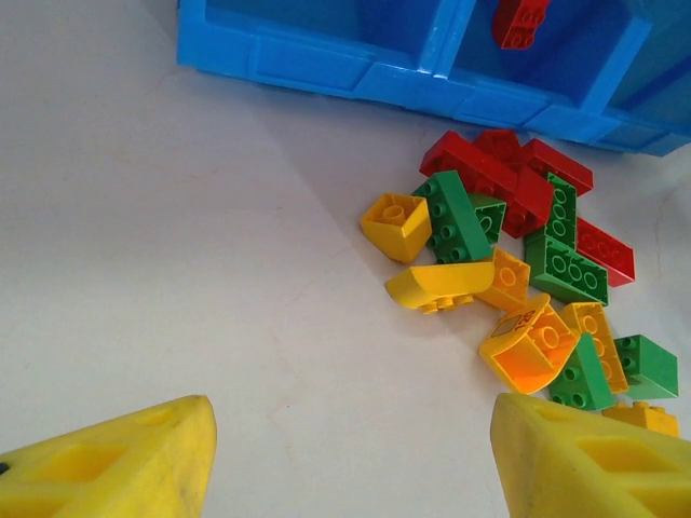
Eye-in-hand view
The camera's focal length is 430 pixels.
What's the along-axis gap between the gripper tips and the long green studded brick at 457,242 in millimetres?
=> About 179 millimetres
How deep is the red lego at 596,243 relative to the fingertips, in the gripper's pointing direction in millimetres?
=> About 243 millimetres
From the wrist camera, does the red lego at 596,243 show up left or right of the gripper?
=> Right
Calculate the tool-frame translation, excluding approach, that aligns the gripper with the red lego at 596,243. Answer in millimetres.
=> Right by 198 millimetres, down by 64 millimetres
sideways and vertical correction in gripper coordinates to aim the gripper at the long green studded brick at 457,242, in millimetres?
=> Right by 68 millimetres, down by 36 millimetres
